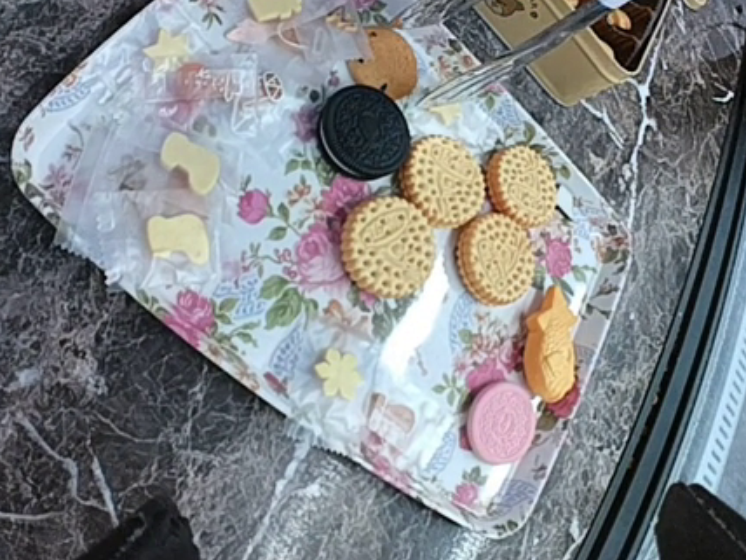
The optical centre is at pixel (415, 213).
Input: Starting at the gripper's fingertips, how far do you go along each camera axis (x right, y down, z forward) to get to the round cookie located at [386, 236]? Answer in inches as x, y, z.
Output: (-0.6, -1.7, 7.1)
